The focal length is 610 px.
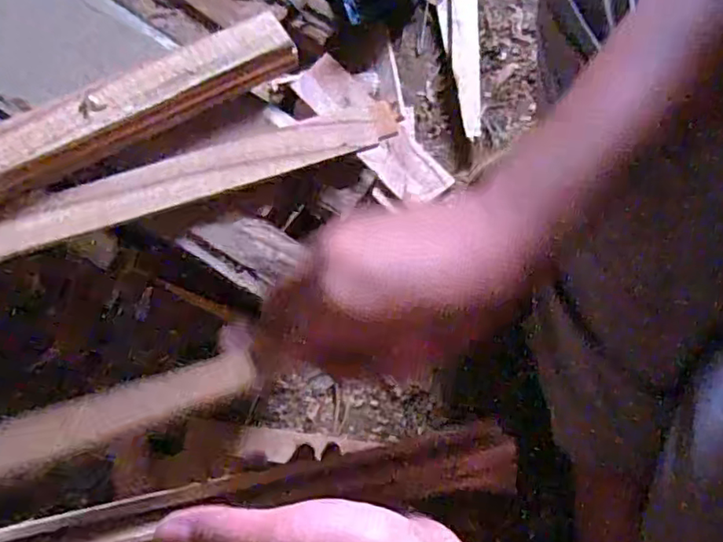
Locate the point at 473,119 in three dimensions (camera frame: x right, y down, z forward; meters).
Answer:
(0.107, -0.144, 0.563)

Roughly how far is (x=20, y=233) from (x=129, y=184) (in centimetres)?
7.4

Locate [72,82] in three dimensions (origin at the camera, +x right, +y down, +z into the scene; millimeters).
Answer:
(-205, -136, 474)

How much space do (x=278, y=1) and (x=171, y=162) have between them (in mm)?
249

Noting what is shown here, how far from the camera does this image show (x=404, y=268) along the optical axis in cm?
30.3

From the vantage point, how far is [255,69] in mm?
465

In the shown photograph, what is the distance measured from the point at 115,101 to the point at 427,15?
1.118 feet

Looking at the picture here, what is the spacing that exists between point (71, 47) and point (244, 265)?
20.9cm

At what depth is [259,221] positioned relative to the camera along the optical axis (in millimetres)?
464

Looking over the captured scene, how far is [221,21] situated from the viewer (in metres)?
0.62

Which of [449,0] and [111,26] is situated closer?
[111,26]

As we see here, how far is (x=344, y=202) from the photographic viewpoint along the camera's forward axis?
1.563 feet

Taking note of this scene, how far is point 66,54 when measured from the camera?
1.584 ft

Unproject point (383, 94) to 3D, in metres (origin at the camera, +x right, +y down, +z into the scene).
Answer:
(0.025, -0.174, 0.601)

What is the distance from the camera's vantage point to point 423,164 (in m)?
0.58

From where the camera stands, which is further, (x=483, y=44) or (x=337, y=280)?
(x=483, y=44)

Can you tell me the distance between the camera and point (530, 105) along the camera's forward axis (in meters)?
0.58

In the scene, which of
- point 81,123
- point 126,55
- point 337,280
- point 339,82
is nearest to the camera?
point 337,280

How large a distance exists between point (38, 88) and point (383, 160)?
0.893 ft

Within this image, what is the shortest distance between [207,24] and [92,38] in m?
0.15

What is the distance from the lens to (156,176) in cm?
45.1

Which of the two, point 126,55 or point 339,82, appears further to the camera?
point 339,82

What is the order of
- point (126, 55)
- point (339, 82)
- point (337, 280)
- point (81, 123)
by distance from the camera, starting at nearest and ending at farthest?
point (337, 280) → point (81, 123) → point (126, 55) → point (339, 82)
